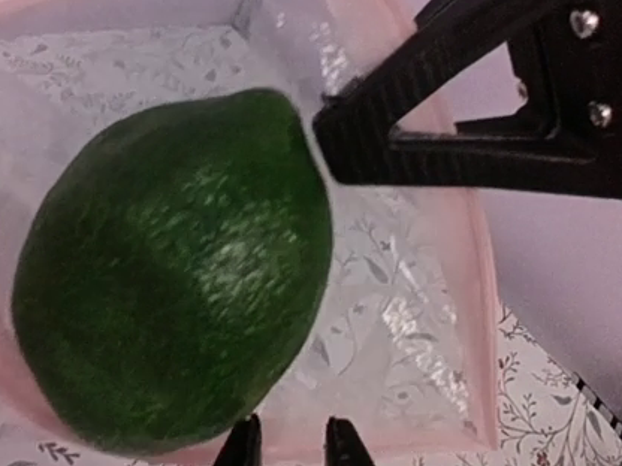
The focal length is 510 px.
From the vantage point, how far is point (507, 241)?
53.1cm

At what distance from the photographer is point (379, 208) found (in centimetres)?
50.4

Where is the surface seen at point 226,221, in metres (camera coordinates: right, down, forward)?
(-0.015, -0.002, 0.090)

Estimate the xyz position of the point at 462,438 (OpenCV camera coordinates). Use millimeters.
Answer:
(114, 157, 356)

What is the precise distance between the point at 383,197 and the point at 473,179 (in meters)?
0.41

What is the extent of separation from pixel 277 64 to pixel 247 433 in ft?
2.03

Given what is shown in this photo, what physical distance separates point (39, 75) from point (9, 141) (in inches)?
4.15

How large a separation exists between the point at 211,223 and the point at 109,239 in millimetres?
19

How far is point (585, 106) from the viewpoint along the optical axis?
0.331 ft

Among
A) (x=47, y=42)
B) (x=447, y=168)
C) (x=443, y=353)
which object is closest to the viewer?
(x=447, y=168)

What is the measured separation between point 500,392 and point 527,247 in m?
0.18

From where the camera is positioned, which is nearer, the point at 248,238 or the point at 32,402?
the point at 248,238

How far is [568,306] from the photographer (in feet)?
1.64

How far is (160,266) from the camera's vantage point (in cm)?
8.6

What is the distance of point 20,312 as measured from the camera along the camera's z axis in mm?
93

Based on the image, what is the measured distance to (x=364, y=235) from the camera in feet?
1.53

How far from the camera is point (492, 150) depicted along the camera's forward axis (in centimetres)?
10.7

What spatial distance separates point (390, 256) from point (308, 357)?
0.14 meters

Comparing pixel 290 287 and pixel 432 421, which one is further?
pixel 432 421

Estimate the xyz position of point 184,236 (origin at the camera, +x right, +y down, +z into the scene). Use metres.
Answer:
(-0.022, 0.001, 0.087)

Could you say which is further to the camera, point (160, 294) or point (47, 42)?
point (47, 42)

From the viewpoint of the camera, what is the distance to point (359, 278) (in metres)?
0.43

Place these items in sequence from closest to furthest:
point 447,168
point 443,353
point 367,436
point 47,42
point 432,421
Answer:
point 447,168 < point 367,436 < point 432,421 < point 443,353 < point 47,42
